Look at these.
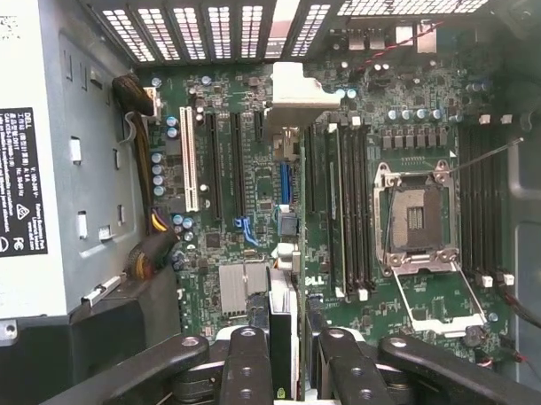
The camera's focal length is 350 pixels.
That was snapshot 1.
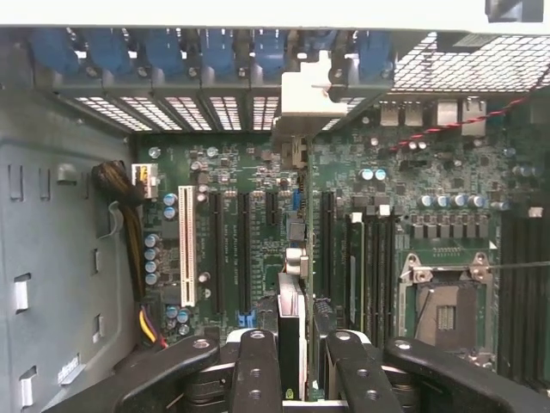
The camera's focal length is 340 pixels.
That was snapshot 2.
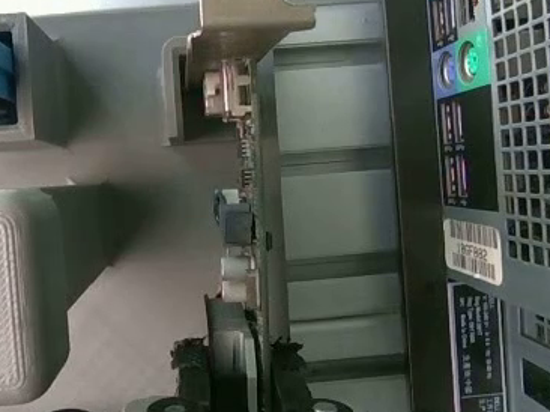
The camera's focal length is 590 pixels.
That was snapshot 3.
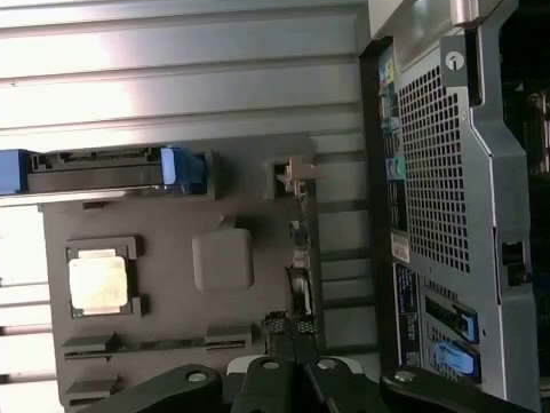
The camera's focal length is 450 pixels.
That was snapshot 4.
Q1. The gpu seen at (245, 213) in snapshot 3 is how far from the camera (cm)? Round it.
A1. 15 cm

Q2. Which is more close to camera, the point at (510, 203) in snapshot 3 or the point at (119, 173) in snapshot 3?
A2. The point at (510, 203) in snapshot 3

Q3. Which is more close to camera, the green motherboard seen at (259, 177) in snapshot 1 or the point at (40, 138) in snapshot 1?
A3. The point at (40, 138) in snapshot 1

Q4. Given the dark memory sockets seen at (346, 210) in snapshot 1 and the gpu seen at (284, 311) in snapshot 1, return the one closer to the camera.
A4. The gpu

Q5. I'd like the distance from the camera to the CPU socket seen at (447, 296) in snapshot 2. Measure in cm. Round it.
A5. 26 cm

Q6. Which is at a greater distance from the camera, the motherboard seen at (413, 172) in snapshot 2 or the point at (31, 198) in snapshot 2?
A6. The motherboard seen at (413, 172) in snapshot 2

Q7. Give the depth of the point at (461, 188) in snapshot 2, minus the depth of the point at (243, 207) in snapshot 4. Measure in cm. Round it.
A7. -10 cm

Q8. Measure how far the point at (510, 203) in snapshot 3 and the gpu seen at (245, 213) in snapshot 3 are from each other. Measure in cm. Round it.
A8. 8 cm

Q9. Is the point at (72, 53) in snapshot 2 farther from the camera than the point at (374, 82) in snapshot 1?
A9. No

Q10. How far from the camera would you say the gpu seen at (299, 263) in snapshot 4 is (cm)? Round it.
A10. 30 cm

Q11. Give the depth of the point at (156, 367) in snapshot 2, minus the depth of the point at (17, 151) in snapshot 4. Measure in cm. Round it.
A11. -11 cm

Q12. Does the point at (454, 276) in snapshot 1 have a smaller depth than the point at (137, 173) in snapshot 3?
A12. No

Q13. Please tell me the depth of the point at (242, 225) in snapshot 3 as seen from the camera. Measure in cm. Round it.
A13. 15 cm

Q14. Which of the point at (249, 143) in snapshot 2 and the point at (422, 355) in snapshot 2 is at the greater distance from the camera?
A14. The point at (249, 143) in snapshot 2

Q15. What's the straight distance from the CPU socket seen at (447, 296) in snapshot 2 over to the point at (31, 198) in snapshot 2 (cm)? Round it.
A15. 27 cm

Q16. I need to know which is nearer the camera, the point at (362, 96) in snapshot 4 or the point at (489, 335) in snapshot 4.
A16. The point at (489, 335) in snapshot 4

